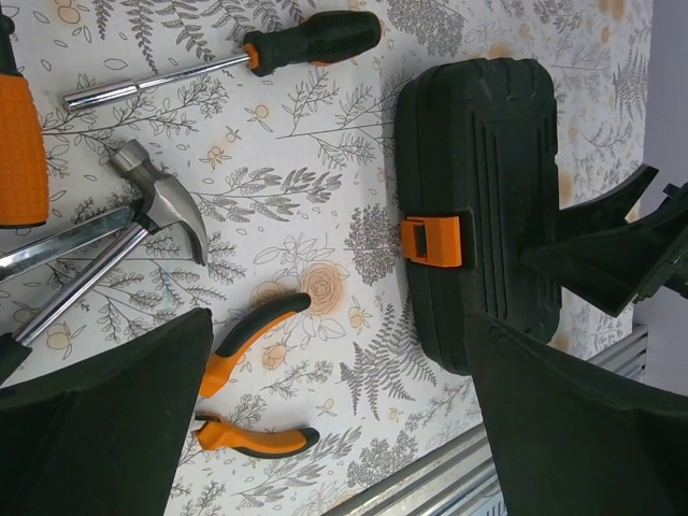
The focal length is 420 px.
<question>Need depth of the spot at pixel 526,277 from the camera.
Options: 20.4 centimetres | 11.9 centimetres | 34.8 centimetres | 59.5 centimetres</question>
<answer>34.8 centimetres</answer>
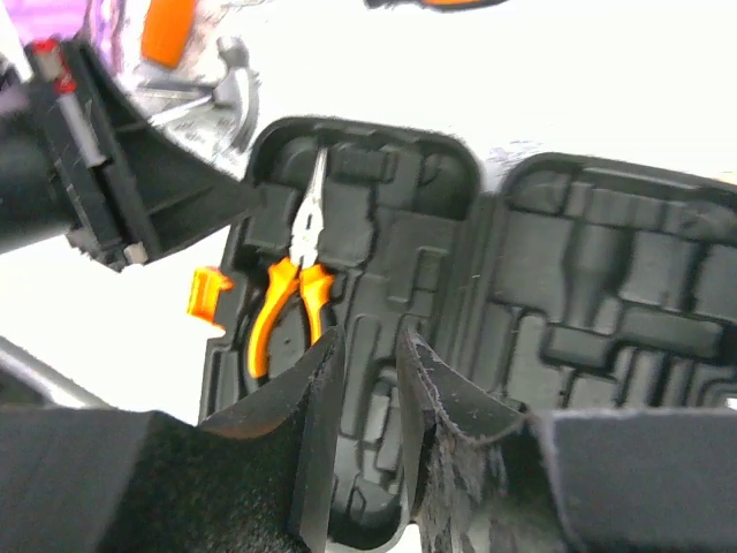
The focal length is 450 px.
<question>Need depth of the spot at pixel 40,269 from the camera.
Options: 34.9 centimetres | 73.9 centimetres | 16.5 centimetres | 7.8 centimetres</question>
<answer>34.9 centimetres</answer>
